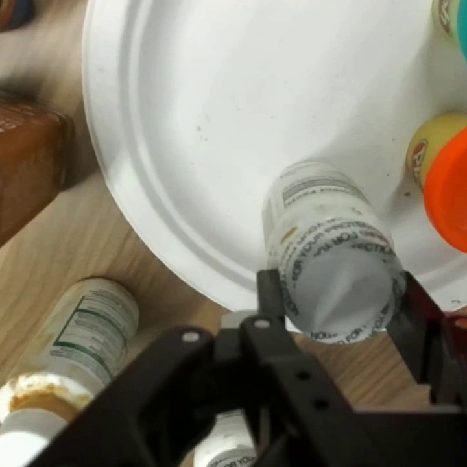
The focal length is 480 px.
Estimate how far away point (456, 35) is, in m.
0.16
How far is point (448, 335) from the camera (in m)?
0.12
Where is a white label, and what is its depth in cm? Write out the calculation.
Pixel: (316, 200)
Edge pixels: (278, 273), (384, 229)
Apparent span = sqrt((384 - 278)^2 + (273 - 229)^2) = 115 px
Physical span ≈ 3.6 cm
Distance from the camera = focal length * physical span / apparent span = 480 * 3.6 / 115 = 15.0 cm
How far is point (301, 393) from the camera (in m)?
0.09
